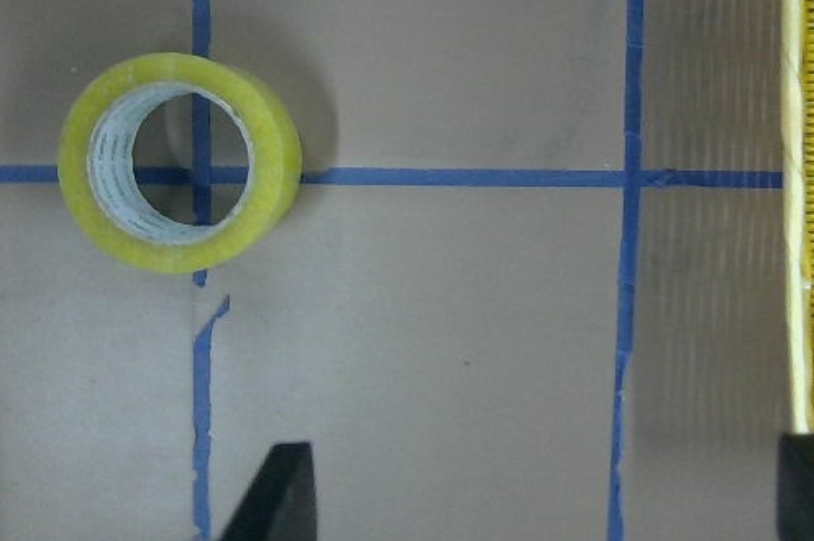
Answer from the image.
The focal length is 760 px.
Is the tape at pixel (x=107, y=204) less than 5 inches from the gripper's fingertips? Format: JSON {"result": false}
